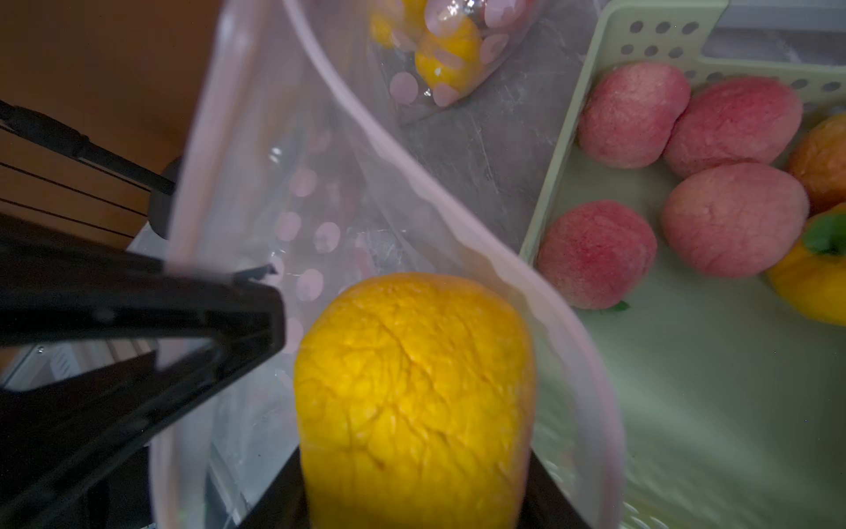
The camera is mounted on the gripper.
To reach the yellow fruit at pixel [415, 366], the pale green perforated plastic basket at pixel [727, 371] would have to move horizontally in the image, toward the left.
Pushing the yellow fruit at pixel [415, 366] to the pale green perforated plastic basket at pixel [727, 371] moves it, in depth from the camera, farther
